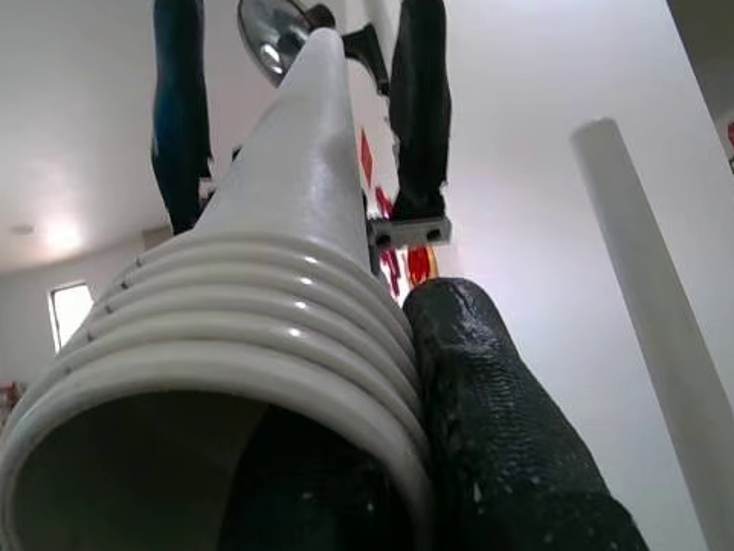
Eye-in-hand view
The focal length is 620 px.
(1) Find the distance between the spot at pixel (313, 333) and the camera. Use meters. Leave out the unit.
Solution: 0.061
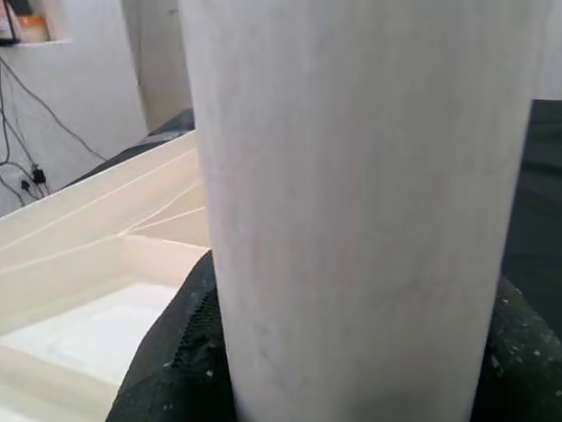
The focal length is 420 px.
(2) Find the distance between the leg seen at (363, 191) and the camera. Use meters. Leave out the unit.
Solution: 0.052
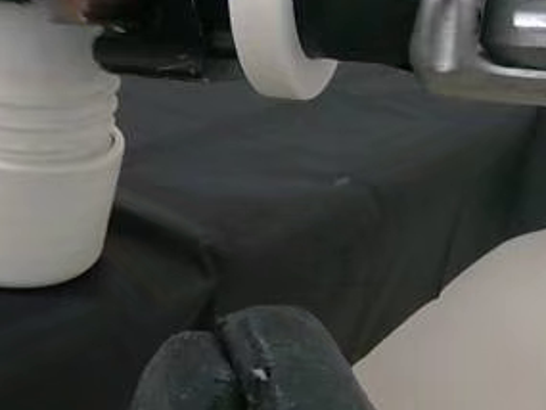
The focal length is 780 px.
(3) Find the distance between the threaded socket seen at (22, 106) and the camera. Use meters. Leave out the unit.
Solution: 0.199
